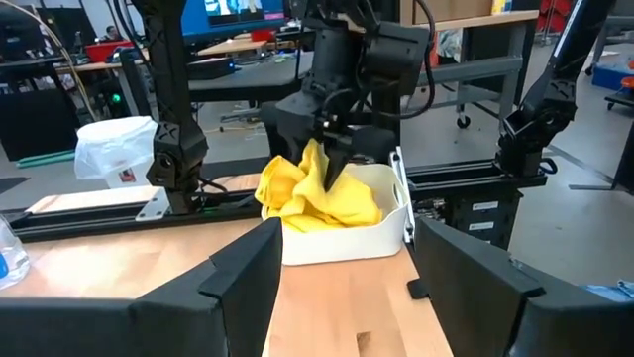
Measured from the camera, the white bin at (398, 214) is forty-two centimetres away.
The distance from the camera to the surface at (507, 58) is two hundred sixty-one centimetres.
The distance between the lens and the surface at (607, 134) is two hundred eighty-six centimetres.
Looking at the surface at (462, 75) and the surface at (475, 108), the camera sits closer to the surface at (462, 75).
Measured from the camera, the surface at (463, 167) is sixty-two centimetres away.
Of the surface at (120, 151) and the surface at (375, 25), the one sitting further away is the surface at (120, 151).
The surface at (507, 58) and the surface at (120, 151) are three hundred two centimetres apart.
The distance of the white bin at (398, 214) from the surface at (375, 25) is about twenty-three centimetres.
